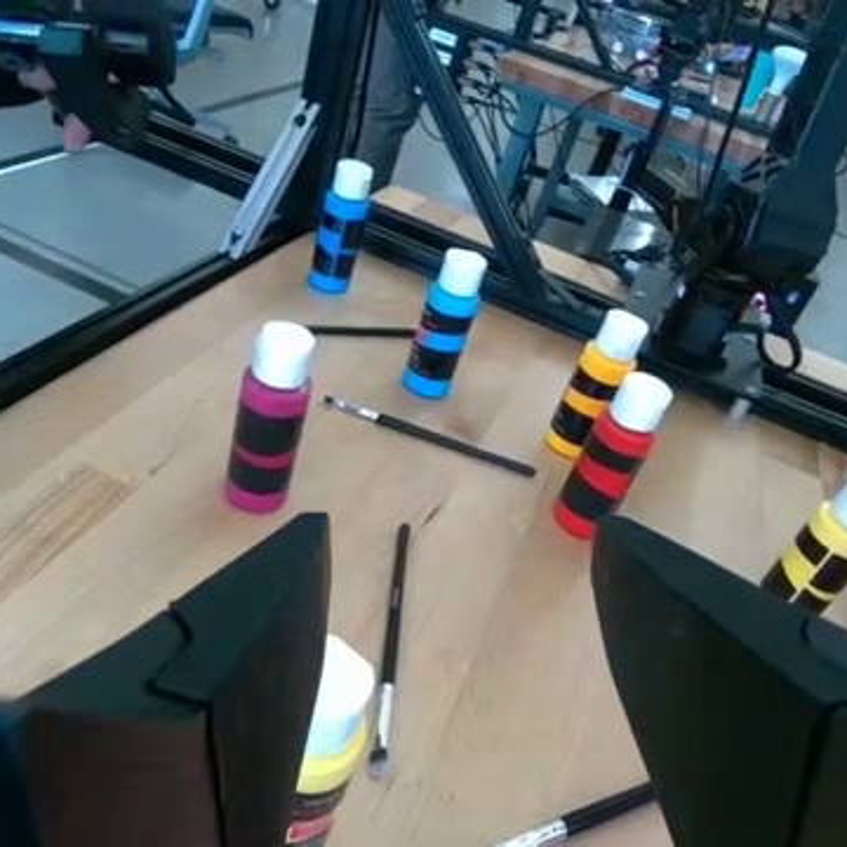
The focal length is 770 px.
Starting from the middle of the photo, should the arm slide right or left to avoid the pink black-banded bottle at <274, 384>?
right
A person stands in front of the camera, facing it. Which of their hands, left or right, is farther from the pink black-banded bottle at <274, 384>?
left
